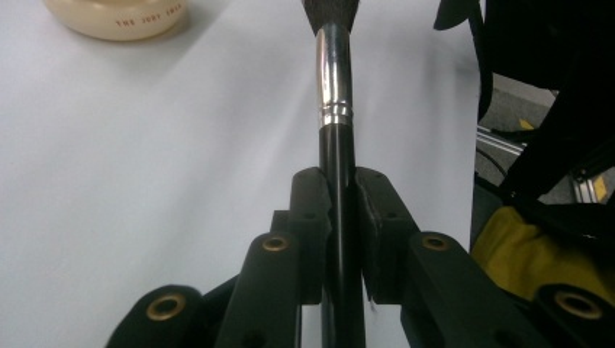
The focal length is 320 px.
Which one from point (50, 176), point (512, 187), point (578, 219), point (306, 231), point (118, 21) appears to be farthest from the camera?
point (512, 187)

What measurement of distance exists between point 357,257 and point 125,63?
23.6 cm

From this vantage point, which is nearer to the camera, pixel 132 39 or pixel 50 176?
pixel 50 176

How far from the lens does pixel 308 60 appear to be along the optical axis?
27.4cm

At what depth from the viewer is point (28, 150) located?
0.182 m

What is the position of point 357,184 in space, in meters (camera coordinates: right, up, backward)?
(0.014, -0.003, -0.088)

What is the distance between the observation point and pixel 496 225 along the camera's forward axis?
0.306 m

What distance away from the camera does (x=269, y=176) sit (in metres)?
0.203

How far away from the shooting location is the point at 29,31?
233 mm

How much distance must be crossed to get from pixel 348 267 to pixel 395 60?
265mm

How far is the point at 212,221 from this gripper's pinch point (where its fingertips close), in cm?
9.5

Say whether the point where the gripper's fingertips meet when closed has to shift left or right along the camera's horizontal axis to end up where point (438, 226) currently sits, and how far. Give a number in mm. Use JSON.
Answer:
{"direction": "right", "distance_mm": 76}

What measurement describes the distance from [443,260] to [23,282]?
18.4 centimetres

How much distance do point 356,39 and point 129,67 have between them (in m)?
0.201

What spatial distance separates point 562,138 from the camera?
0.383 metres

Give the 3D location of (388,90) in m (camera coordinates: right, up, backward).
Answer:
(0.071, 0.072, -0.272)

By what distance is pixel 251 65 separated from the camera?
0.257 meters

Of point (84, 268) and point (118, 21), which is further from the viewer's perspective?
point (118, 21)

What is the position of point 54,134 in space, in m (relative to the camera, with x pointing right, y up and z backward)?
(-0.154, 0.024, -0.191)

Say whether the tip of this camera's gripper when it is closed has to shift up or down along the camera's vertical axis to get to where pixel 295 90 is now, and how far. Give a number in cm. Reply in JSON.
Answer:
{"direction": "up", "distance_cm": 7.3}

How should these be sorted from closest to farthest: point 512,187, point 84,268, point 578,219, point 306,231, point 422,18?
point 306,231 → point 84,268 → point 578,219 → point 422,18 → point 512,187

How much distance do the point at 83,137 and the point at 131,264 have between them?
9.1 cm

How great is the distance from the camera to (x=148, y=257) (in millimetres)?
163

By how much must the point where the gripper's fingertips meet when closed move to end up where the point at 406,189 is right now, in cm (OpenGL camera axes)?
(5.9, -0.4, -10.5)

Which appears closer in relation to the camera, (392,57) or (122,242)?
(122,242)

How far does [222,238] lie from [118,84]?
0.458 ft

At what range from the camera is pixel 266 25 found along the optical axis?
0.290 meters
